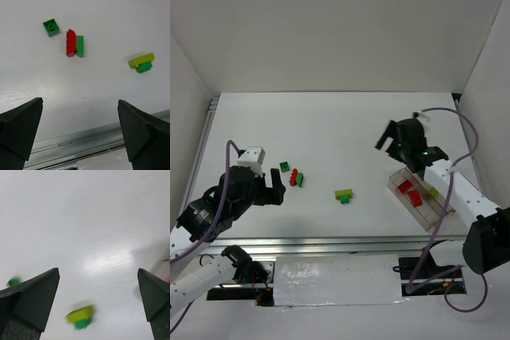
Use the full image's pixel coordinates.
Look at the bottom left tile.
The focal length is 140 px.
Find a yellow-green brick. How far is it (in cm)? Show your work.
Position in the image: (79, 314)
Edges: (67, 319), (93, 310)
Size in pixels = √((93 − 67)² + (319 − 310)²) = 28 px
Actual size ≈ 6.6 cm
Depth = focal length × actual size / size in pixels = 140 × 6.6 / 28 = 33.0 cm
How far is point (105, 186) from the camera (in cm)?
30.6
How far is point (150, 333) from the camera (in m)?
0.287
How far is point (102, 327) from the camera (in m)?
0.333
